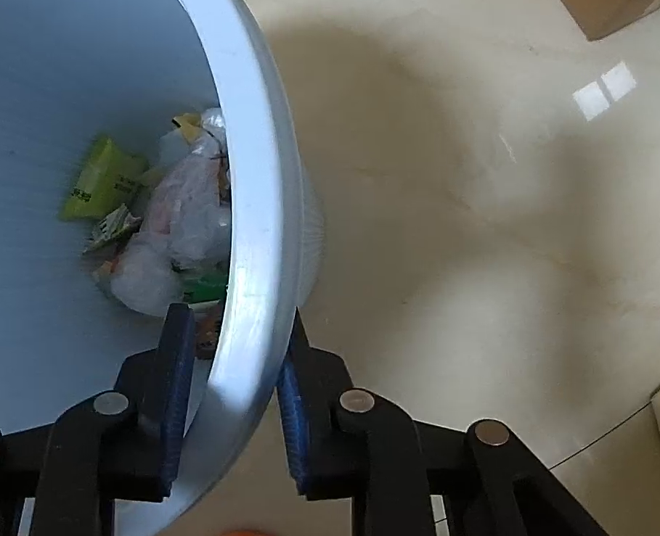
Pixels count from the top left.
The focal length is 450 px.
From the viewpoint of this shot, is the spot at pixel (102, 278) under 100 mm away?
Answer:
No
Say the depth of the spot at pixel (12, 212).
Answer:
25.5 cm or so.
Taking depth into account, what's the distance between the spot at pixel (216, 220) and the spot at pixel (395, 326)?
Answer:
I get 16.4 cm.
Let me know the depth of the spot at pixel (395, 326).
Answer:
Roughly 35.7 cm from the viewpoint.
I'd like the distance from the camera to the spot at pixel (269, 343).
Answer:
I'd say 8.9 cm.
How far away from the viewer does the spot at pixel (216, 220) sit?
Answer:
That's 29.8 cm.
